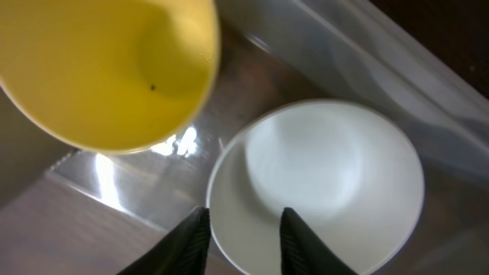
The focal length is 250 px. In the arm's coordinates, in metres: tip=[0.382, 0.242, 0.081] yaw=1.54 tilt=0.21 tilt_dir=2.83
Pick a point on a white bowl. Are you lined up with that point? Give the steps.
White bowl: pixel (322, 160)
Going straight down, the gripper lands at: (235, 156)
Error right in the image ≈ 0.064 m
Error up in the image ≈ -0.003 m
Image right, in the arm's axes = (cos(yaw), sin(yaw)) = (cos(1.54), sin(1.54)) = (0.031, 1.000)
Image up, in the arm's axes = (-sin(yaw), cos(yaw)) = (-1.000, 0.031)
Move = error right × image right + error up × image up = 0.064 × (0.031, 1.000) + (-0.003) × (-1.000, 0.031) = (0.005, 0.064) m
Target = tip + move = (0.382, 0.242) + (0.005, 0.064) = (0.387, 0.306) m
Length of the move = √(0.005² + 0.064²) = 0.064 m
Lined up (within 0.02 m)? 0.064 ≥ 0.02, so no
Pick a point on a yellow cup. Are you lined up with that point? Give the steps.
Yellow cup: pixel (109, 61)
Going straight down, the gripper lands at: (235, 156)
Error right in the image ≈ -0.069 m
Error up in the image ≈ 0.065 m
Image right, in the arm's axes = (cos(yaw), sin(yaw)) = (cos(1.54), sin(1.54)) = (0.031, 1.000)
Image up, in the arm's axes = (-sin(yaw), cos(yaw)) = (-1.000, 0.031)
Move = error right × image right + error up × image up = -0.069 × (0.031, 1.000) + 0.065 × (-1.000, 0.031) = (-0.067, -0.067) m
Target = tip + move = (0.382, 0.242) + (-0.067, -0.067) = (0.315, 0.175) m
Length of the move = √((-0.067)² + (-0.067)²) = 0.095 m
Lined up (within 0.02 m)? 0.095 ≥ 0.02, so no
